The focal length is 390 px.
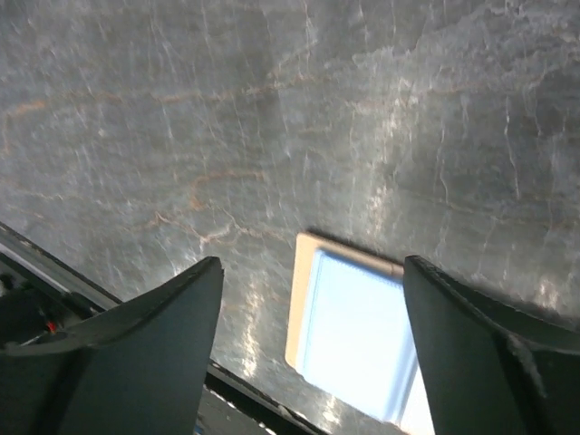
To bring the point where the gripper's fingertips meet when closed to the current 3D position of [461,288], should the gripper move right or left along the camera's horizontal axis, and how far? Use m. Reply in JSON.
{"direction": "right", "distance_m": 0.038}

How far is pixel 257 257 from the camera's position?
10.26 inches

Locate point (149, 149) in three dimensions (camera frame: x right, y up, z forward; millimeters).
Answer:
(-101, 49, 290)

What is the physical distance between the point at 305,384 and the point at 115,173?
8.67 inches

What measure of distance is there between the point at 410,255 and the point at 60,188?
33.5 cm

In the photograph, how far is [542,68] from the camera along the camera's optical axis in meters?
0.14

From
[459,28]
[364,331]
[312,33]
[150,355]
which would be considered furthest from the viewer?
[364,331]

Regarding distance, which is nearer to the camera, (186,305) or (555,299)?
(186,305)

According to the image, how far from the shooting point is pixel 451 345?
3.77 inches

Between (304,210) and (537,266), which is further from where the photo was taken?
(304,210)

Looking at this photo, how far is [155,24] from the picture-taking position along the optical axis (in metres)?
0.25

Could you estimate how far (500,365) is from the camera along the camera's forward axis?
70 millimetres

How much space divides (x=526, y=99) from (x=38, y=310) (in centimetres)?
51.1

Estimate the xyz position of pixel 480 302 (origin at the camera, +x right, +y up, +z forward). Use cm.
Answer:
(4.7, -2.1, 9.2)

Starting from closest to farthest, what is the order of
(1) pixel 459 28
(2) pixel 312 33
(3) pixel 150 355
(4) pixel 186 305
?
1. (3) pixel 150 355
2. (4) pixel 186 305
3. (1) pixel 459 28
4. (2) pixel 312 33

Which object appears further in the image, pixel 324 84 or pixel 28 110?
pixel 28 110

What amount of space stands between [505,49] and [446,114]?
0.03 metres

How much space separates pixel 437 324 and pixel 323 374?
0.16 metres

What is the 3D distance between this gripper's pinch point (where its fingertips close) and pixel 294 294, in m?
0.10

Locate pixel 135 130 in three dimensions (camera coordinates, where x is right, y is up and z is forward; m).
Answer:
(-0.111, 0.063, 0.292)

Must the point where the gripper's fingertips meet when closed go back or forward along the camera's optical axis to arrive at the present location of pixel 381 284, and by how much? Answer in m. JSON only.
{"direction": "forward", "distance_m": 0.053}

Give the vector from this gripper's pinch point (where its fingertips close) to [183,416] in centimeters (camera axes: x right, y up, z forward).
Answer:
(-3.8, -3.6, -4.2)

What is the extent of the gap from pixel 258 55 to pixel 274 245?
11.1 cm

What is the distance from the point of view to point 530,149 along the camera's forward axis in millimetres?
153

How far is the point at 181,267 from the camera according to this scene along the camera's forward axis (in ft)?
1.03

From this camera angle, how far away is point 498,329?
0.250 feet

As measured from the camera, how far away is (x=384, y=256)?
20.7cm
